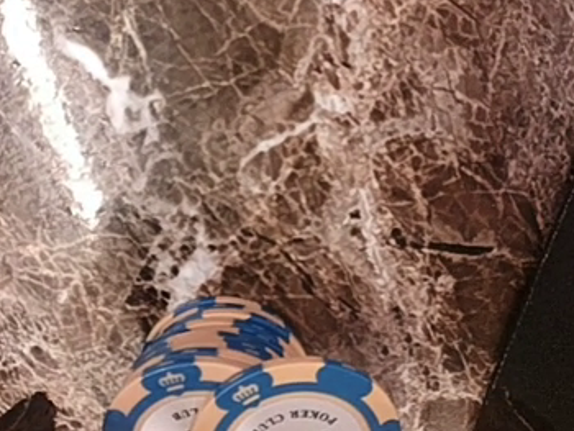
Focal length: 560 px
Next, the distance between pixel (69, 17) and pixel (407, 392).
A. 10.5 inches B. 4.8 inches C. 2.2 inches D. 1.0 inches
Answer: B. 4.8 inches
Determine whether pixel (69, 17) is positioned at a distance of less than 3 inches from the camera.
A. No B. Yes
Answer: A. No
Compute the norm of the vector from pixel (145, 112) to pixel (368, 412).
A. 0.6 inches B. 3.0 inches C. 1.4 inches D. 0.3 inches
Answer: B. 3.0 inches
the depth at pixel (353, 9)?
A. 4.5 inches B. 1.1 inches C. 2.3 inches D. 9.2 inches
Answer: A. 4.5 inches
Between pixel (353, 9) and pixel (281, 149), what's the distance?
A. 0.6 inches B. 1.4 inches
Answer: B. 1.4 inches
